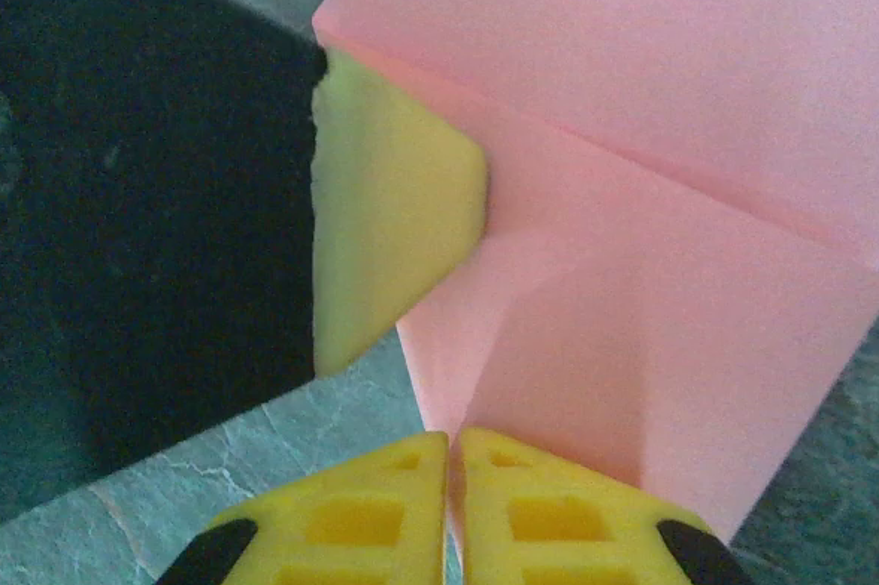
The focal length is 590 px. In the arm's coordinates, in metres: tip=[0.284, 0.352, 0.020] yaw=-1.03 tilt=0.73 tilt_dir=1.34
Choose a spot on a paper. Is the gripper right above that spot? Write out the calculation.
Paper: at (685, 79)
Going straight down, the gripper lands at: (462, 455)
Gap right in the image ≈ 0.035 m
Gap up in the image ≈ 0.056 m
Image right, in the arm's axes = (cos(yaw), sin(yaw)) = (cos(-1.03), sin(-1.03)) = (0.515, -0.857)
Image up, in the arm's axes = (-sin(yaw), cos(yaw)) = (0.857, 0.515)
Move = gap right × image right + gap up × image up = 0.035 × (0.515, -0.857) + 0.056 × (0.857, 0.515) = (0.066, -0.001) m
Goal = tip + move = (0.284, 0.352) + (0.066, -0.001) = (0.350, 0.351) m
Length of the move = √(0.066² + (-0.001)²) = 0.066 m
Lined up (within 0.02 m)? 0.066 ≥ 0.02, so no
